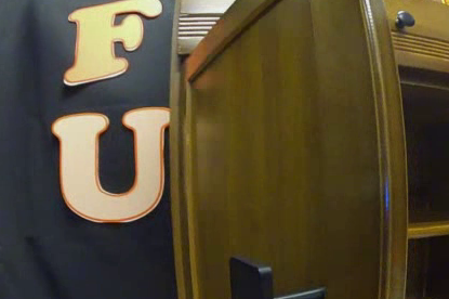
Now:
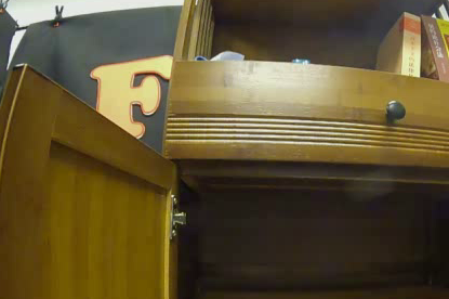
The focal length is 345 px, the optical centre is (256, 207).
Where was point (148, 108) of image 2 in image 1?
[131, 44]
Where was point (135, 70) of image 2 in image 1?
[116, 11]
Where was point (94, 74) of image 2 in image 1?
[72, 17]
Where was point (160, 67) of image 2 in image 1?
[142, 6]
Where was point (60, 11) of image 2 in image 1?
out of view
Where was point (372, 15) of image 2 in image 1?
out of view
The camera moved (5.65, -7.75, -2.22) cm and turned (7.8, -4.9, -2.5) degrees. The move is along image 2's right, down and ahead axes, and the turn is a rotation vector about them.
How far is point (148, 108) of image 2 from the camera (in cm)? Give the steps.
Same point in image 1: (131, 44)
Lens distortion: too large to triangulate
Estimated depth ~ 92.3 cm
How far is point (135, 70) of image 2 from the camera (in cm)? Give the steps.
Same point in image 1: (116, 11)
Lens distortion: too large to triangulate
Estimated depth ~ 94.6 cm
